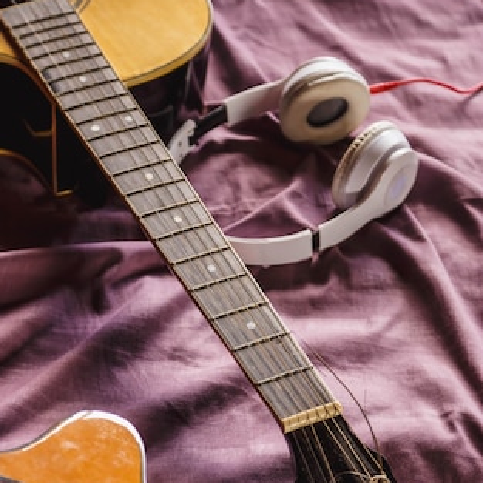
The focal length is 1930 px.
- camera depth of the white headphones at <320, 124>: 5 ft
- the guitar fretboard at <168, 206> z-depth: 4 ft
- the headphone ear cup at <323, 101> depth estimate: 5 ft
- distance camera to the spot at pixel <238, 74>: 5 ft
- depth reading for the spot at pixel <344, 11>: 6 ft
